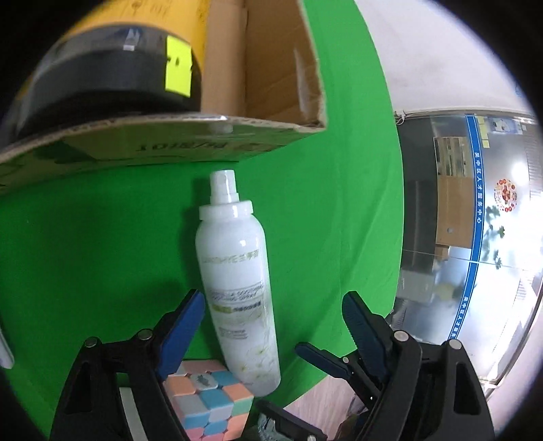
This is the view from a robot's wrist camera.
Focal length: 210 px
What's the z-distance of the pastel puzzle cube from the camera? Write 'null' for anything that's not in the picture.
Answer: 10.5 centimetres
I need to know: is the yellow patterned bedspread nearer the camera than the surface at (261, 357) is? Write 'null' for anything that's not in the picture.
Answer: null
